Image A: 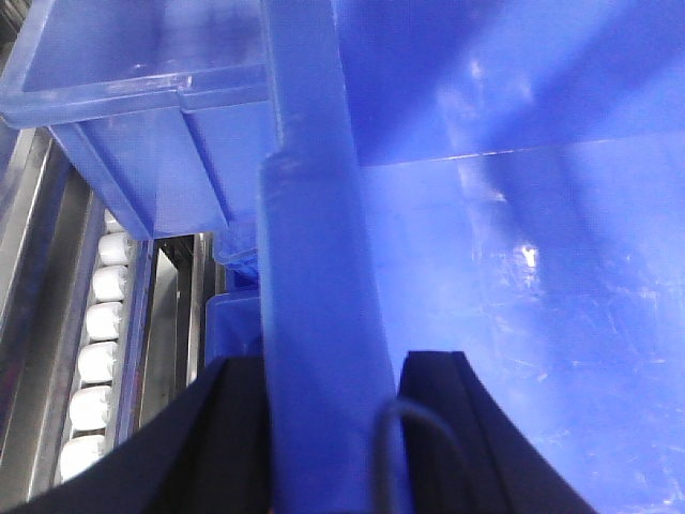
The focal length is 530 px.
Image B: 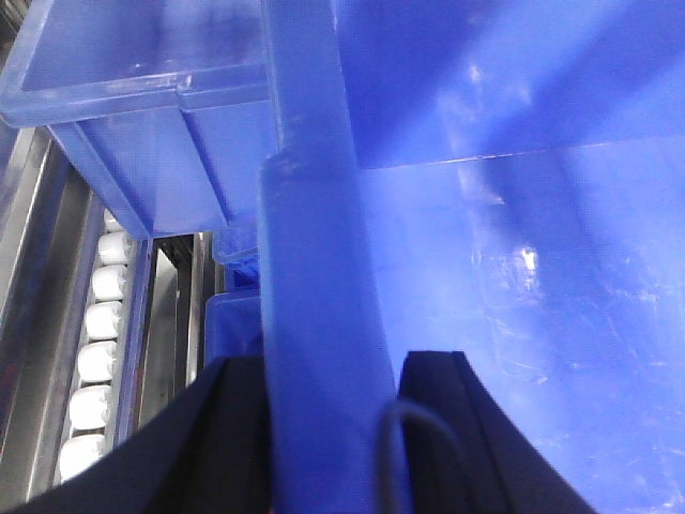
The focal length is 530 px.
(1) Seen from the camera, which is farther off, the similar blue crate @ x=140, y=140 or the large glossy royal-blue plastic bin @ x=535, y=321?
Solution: The similar blue crate
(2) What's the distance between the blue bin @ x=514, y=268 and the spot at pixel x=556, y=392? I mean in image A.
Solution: 6.6 centimetres
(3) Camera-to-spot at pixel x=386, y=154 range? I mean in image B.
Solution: 32.1 centimetres
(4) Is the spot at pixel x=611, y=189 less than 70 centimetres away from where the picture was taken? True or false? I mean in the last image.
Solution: True
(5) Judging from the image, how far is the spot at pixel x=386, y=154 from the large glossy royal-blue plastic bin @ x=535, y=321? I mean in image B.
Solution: 12.7 centimetres
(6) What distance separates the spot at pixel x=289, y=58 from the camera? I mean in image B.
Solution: 15.7 centimetres
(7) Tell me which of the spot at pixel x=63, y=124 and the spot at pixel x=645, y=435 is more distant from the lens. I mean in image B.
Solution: The spot at pixel x=63, y=124
